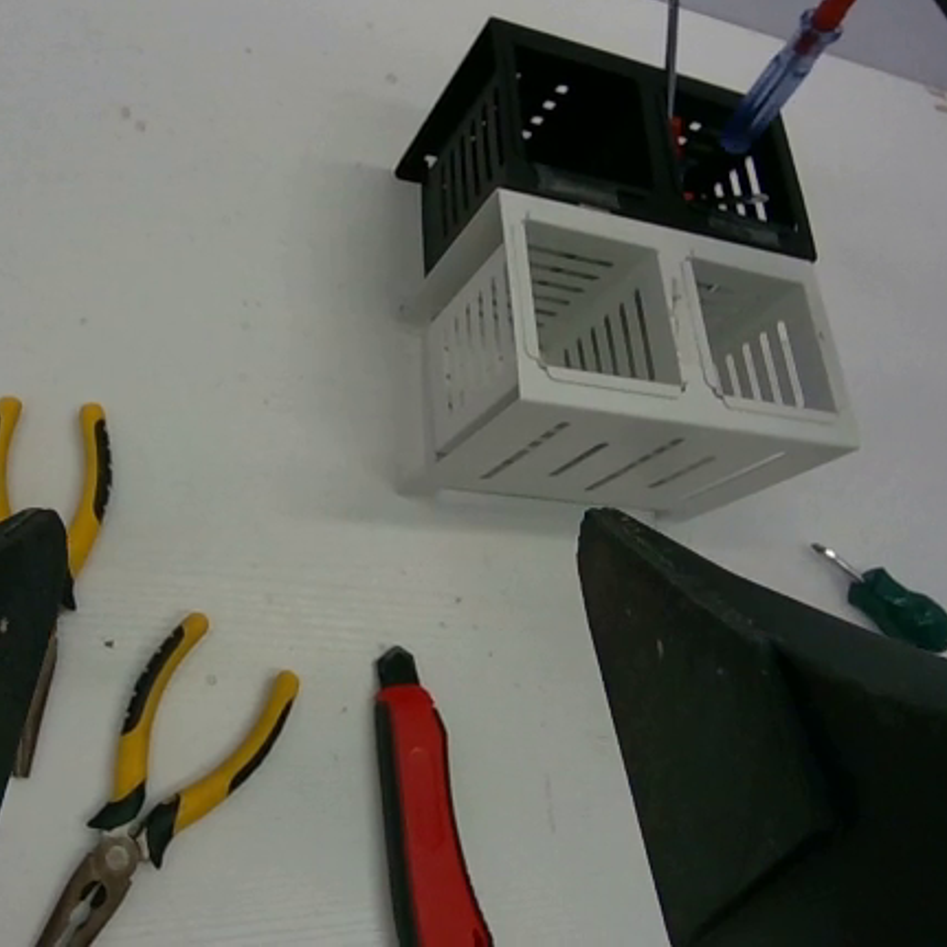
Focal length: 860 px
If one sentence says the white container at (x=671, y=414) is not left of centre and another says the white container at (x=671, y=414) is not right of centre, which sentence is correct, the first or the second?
The first.
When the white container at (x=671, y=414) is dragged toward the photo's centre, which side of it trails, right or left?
Right.
